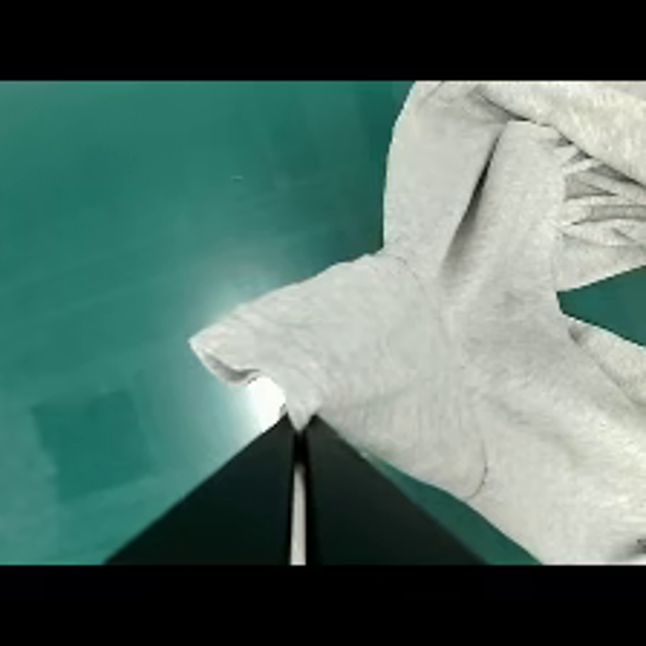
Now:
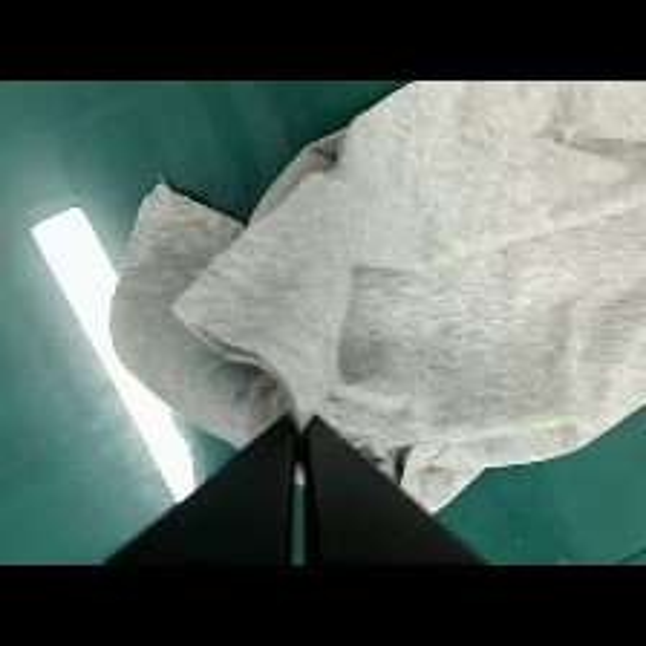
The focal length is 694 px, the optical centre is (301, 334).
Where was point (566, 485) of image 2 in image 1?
out of view
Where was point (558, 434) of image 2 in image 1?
out of view
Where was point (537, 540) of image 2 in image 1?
out of view
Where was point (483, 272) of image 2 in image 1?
out of view
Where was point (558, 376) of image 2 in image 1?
out of view
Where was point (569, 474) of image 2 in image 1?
out of view
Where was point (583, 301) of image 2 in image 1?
out of view
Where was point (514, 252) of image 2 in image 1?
out of view
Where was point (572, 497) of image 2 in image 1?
out of view
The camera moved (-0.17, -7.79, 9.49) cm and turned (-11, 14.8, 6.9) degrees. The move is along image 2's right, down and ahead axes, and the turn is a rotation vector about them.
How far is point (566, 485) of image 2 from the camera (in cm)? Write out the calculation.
Same point in image 1: out of view, so can't triangulate
Depth ≈ 42.9 cm
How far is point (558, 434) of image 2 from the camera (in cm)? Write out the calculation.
Same point in image 1: out of view, so can't triangulate
Depth ≈ 38.8 cm
